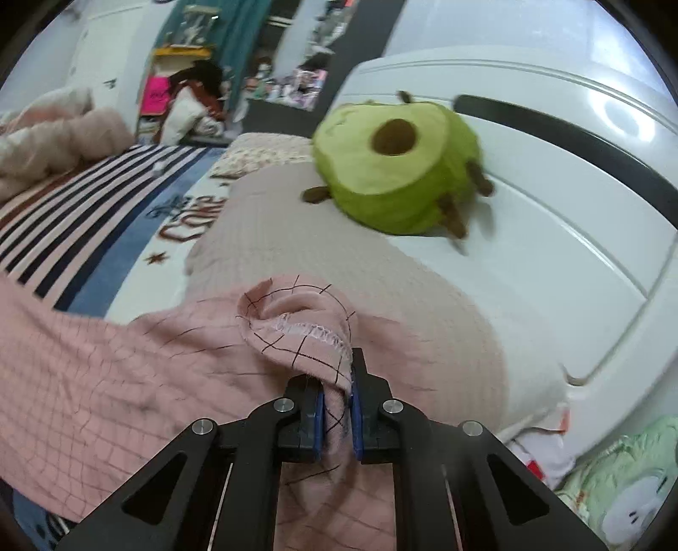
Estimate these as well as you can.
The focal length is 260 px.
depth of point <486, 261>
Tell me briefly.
Its depth is about 36.7 cm.
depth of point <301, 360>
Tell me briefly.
Its depth is about 9.5 cm.
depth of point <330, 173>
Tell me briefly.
Its depth is about 45.0 cm.
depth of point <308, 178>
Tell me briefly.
Its depth is about 49.1 cm.
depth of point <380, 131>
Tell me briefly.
Its depth is about 39.1 cm.
